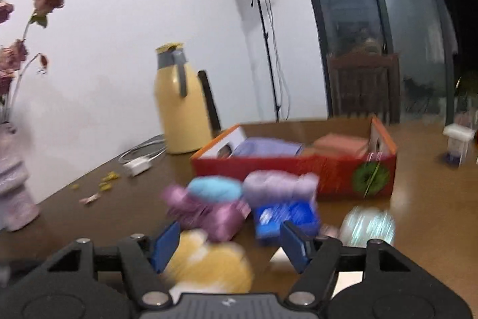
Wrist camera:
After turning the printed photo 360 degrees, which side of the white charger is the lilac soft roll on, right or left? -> Right.
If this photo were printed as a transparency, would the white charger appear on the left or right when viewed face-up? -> Left.
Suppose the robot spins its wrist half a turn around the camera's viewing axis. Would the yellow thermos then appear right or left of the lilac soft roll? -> Right.
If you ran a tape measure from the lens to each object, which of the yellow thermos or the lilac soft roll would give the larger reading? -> The yellow thermos.
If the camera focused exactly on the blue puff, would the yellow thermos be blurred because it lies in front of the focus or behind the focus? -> Behind the focus.
